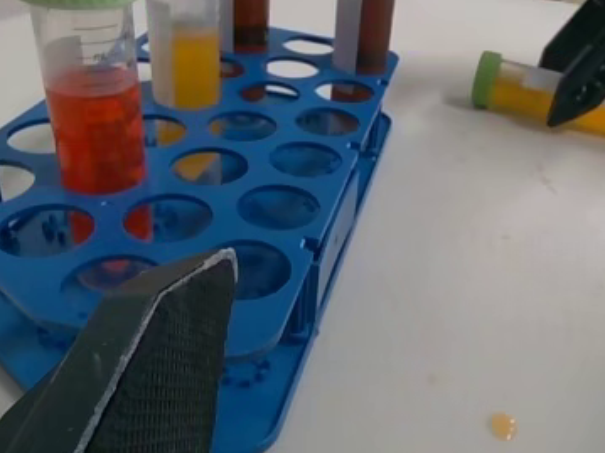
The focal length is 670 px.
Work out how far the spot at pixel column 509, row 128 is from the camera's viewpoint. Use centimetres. 39 cm.
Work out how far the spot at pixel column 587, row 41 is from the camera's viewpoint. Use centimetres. 38 cm.
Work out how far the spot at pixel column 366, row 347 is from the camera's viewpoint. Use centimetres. 23 cm.
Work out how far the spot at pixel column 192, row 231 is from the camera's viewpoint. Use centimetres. 22 cm.
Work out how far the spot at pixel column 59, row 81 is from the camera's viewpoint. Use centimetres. 21 cm.
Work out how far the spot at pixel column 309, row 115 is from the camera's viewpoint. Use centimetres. 29 cm.
